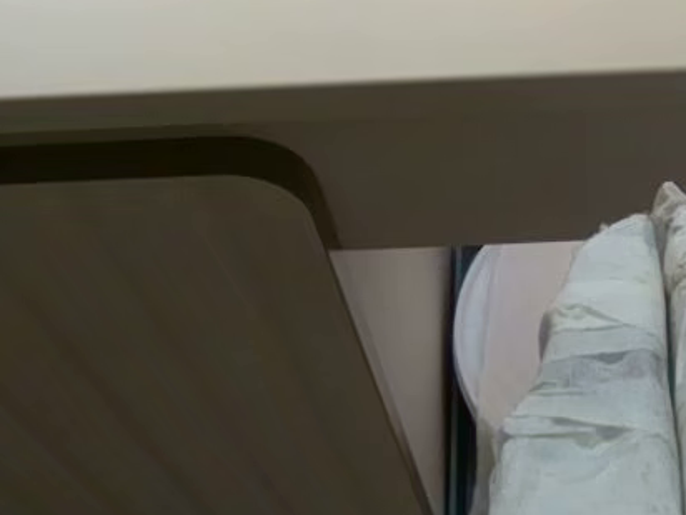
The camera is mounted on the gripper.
(1) Tell me if point [430, 339] is nearer to the camera than 0.9 metres.
Solution: yes
(2) If I'm looking through this camera, how far away is point [333, 167]?
Solution: Close to 0.355 metres.
(3) What's the depth to point [267, 299]?
Solution: The camera is 0.401 metres from point [267, 299].
